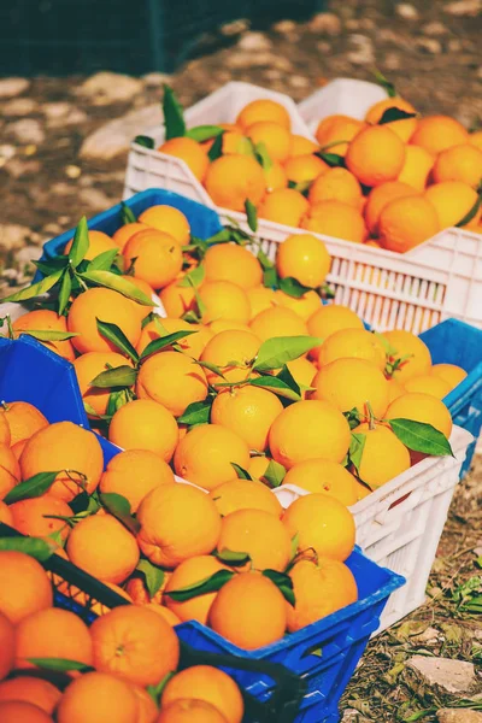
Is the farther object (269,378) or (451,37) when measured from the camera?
(451,37)

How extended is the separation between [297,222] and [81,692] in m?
2.01

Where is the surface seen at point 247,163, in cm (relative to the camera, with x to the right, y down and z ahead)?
(2, -67, 304)

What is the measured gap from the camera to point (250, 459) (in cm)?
211

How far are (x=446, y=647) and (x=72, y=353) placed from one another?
4.11 feet

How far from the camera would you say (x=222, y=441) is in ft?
6.64

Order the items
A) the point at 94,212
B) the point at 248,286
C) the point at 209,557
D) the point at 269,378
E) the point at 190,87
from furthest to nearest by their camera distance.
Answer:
the point at 190,87
the point at 94,212
the point at 248,286
the point at 269,378
the point at 209,557

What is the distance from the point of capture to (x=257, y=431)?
213cm

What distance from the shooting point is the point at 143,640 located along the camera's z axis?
149 cm

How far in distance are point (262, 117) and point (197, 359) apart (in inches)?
58.5

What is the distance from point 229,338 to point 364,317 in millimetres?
931

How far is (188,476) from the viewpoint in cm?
203

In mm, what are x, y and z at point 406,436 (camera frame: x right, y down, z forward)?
(400, 182, 2164)

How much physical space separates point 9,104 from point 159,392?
3616 mm

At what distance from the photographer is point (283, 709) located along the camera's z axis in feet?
5.09

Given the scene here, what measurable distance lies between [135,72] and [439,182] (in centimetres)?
298

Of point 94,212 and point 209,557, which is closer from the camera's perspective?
point 209,557

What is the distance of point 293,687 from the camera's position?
1.45 m

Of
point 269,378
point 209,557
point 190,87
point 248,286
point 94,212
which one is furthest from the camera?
point 190,87

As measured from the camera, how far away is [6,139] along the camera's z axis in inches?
192

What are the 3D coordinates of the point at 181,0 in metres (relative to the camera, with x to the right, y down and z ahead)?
(-0.38, -2.30, 5.71)

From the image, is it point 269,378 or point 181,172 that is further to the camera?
point 181,172

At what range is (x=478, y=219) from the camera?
3.06 metres
